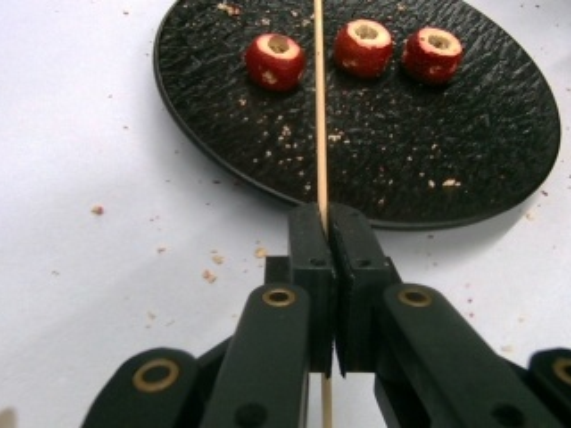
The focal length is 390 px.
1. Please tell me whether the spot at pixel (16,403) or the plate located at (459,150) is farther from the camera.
the plate located at (459,150)
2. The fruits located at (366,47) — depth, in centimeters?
20 cm
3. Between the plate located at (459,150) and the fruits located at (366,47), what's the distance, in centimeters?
7 cm
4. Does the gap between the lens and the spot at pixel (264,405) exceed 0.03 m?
yes
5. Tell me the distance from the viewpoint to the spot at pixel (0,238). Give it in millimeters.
143 mm
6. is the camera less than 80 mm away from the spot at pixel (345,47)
no
